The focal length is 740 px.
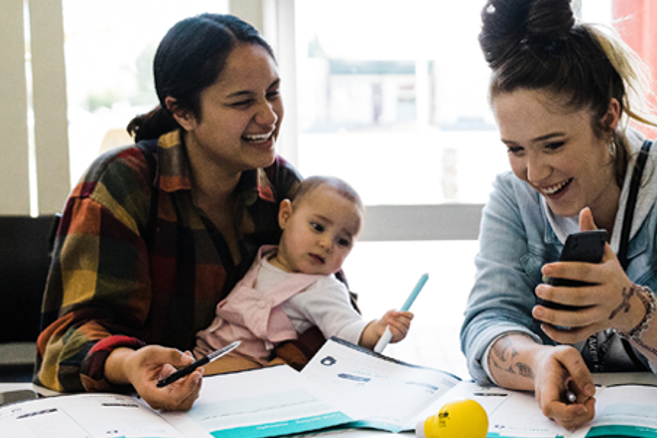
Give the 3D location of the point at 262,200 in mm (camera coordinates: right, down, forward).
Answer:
(-128, -36, 1440)

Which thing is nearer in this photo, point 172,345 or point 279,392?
point 279,392

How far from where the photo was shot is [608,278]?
2.55 ft

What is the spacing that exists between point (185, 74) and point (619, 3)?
153 centimetres

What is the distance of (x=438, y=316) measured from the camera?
239 centimetres

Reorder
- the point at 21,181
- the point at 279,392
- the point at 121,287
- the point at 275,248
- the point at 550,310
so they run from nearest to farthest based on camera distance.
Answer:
the point at 550,310, the point at 279,392, the point at 121,287, the point at 275,248, the point at 21,181

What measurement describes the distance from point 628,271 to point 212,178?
74 centimetres

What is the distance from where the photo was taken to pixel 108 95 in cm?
239

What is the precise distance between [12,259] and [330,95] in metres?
1.08

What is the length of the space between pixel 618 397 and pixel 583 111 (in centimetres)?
41

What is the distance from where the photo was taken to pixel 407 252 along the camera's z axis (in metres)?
2.37

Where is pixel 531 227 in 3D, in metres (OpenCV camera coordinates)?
(0.33, 0.01, 1.20)

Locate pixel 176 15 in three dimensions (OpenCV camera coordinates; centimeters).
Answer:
(-49, -65, 239)

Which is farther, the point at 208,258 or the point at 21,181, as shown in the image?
the point at 21,181

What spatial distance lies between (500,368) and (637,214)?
0.32m

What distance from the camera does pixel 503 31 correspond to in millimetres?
1096

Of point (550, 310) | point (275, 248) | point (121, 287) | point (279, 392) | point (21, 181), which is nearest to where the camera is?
point (550, 310)

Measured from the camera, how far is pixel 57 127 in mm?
2340

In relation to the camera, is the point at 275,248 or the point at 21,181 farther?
the point at 21,181

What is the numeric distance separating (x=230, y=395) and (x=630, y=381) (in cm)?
57

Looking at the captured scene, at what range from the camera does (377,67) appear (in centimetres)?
239

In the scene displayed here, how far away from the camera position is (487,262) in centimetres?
118

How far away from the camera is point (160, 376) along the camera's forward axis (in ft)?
2.97
